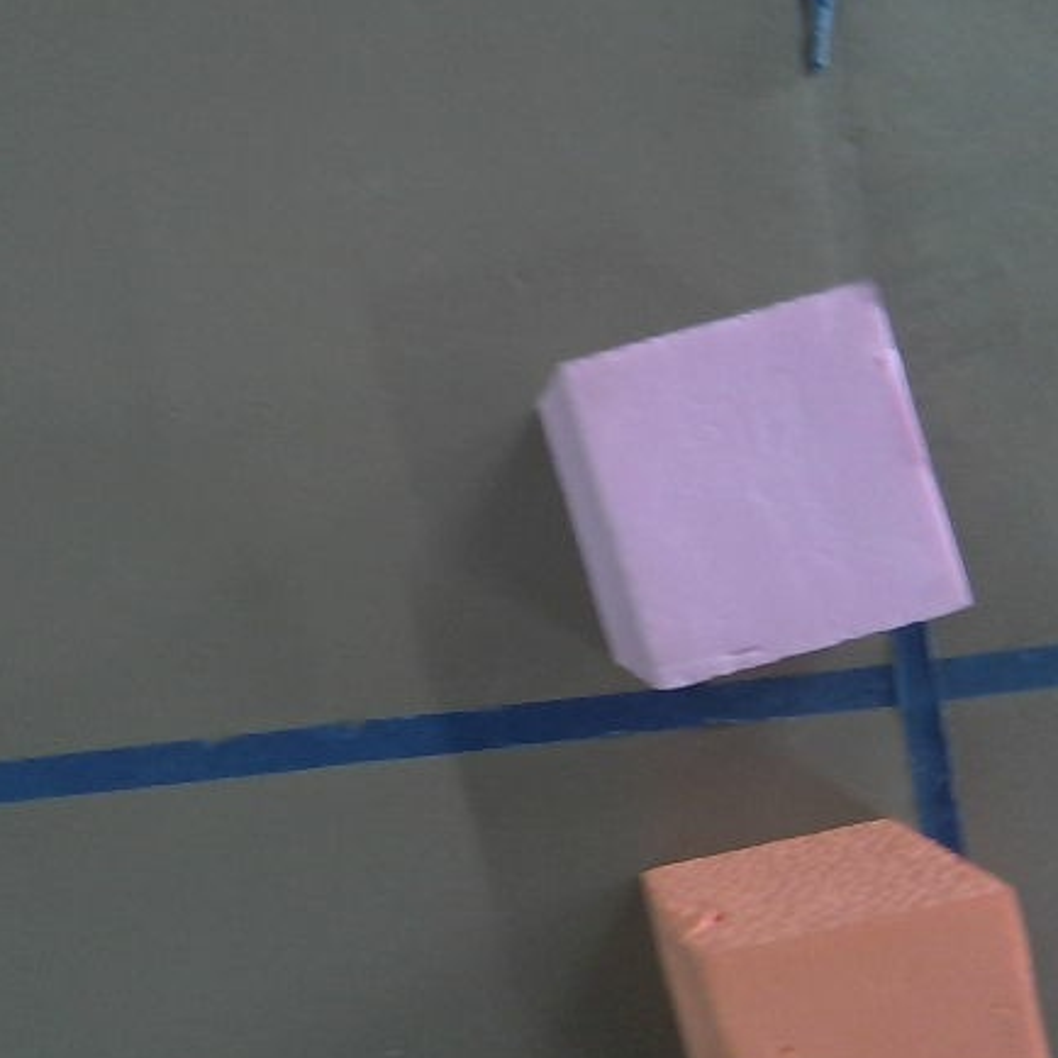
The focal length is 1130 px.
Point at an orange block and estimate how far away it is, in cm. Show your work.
Position in the image: (844, 954)
Opposite edges: (674, 1008), (1026, 941)
Span in pixels = sqrt((1026 - 674)^2 + (1008 - 941)^2) = 358 px
Physical span ≈ 6.8 cm
Depth = focal length * physical span / span in pixels = 1130 * 6.8 / 358 = 21.5 cm
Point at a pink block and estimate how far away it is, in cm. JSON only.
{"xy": [752, 513], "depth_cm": 20.5}
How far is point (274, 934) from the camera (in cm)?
26.0
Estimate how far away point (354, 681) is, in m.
0.262
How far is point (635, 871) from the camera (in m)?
0.260
